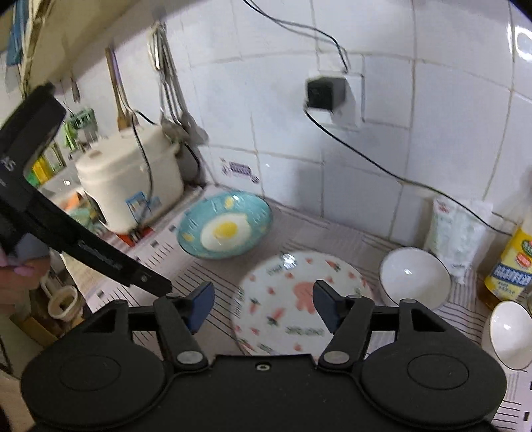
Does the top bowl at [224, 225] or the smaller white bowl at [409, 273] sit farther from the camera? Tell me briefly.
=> My answer is the top bowl.
